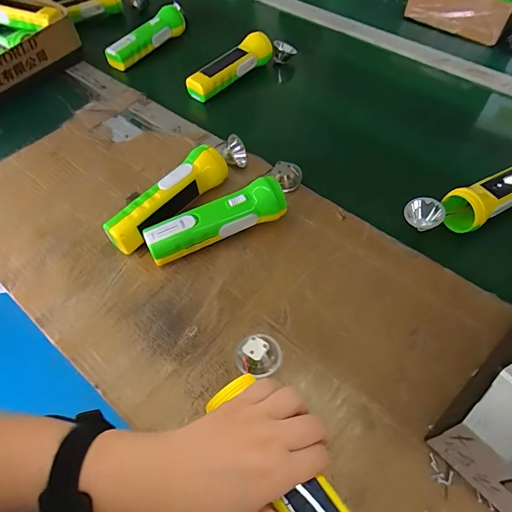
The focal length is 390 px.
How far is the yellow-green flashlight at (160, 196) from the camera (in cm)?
46.6
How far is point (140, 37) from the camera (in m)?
0.697
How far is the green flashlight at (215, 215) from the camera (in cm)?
45.0
